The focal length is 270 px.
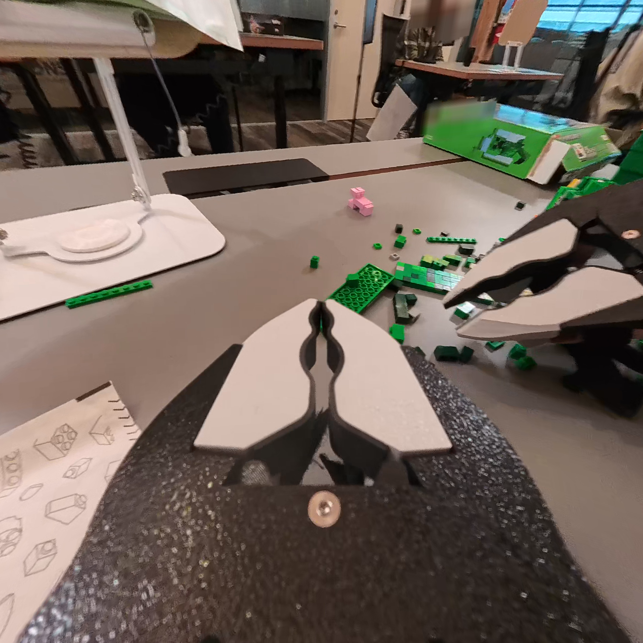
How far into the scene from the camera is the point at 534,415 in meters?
0.188

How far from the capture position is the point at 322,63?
331.3 centimetres

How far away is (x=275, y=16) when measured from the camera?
143.5 centimetres

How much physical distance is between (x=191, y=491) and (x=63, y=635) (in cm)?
2.2

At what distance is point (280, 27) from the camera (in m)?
1.446

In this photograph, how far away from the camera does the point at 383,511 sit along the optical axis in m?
0.049

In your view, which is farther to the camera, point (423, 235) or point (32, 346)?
point (423, 235)

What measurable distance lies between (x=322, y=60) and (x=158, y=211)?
4.286 metres

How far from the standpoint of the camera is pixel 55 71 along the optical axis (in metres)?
2.359

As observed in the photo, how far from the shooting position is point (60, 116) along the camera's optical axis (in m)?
2.553

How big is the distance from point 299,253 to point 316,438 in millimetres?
205

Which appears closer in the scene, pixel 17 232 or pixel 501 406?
pixel 501 406

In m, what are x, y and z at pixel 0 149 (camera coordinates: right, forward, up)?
(-2.168, 1.824, 1.165)

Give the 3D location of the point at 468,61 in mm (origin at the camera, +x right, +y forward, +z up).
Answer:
(1192, 2194, 2112)

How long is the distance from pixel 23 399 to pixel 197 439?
19.2cm

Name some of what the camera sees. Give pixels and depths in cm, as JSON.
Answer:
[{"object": "green studded plate", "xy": [362, 288], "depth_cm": 25.4}, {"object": "long green strip", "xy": [108, 294], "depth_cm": 23.5}, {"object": "paper bag", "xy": [52, 487], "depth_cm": 13.9}, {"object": "green set box", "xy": [515, 142], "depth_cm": 51.0}]

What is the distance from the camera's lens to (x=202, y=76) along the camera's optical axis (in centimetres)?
127.8
